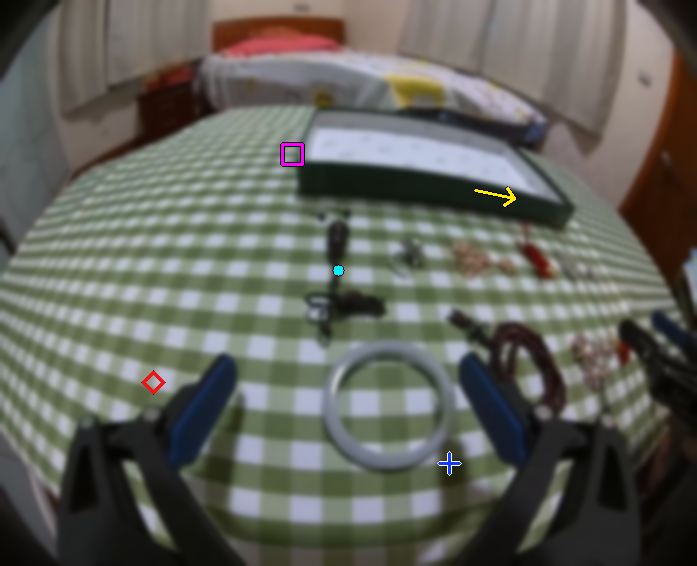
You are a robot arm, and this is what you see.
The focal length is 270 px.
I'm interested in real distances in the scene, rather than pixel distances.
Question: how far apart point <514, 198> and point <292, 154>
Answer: About 25.9 cm.

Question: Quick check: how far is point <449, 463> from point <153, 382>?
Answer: ~16.9 cm

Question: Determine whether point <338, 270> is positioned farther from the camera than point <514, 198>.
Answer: no

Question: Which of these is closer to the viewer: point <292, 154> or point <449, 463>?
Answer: Point <449, 463> is nearer.

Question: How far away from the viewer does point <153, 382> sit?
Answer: Estimated at 11.7 cm.

